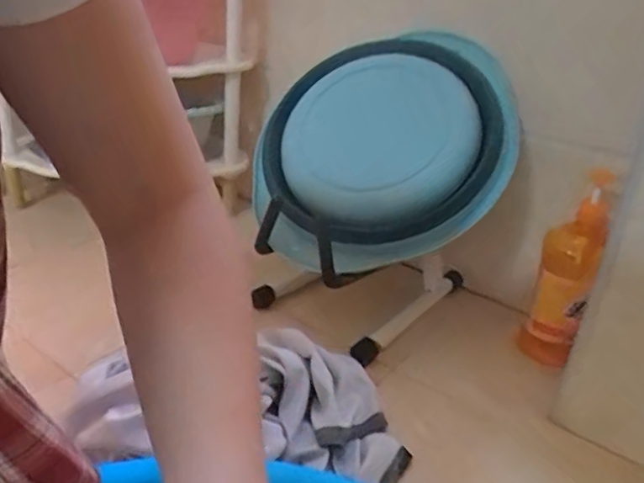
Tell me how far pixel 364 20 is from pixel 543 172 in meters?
0.368

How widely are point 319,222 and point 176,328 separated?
0.482 m

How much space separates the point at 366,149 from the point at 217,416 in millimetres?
623

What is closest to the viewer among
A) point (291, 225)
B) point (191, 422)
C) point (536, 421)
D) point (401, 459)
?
point (191, 422)

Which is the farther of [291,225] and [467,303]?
[467,303]

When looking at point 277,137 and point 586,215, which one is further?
point 277,137

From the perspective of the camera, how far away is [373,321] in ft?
3.403

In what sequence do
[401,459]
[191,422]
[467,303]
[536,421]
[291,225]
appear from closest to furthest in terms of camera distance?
[191,422]
[401,459]
[536,421]
[291,225]
[467,303]

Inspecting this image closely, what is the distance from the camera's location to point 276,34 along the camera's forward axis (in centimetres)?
109.5

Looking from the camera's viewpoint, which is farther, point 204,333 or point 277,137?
point 277,137

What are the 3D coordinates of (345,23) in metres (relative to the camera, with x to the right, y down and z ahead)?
(0.037, -0.353, 0.973)

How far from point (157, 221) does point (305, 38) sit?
2.698 feet

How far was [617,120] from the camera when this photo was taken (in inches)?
28.97

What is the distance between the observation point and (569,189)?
81.6cm

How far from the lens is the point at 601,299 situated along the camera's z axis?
2.162 ft

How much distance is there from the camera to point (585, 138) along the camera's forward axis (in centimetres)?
82.3

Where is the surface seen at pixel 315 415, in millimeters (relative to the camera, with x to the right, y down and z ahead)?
(-7, 190, 659)

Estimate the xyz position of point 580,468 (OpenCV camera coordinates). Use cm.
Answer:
(29.6, 25.9, 68.8)

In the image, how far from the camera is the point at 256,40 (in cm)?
110.8

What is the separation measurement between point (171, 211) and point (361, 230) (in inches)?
22.07

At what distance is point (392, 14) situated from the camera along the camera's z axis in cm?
91.7

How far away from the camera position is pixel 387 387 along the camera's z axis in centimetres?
78.3

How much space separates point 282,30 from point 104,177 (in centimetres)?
85.4
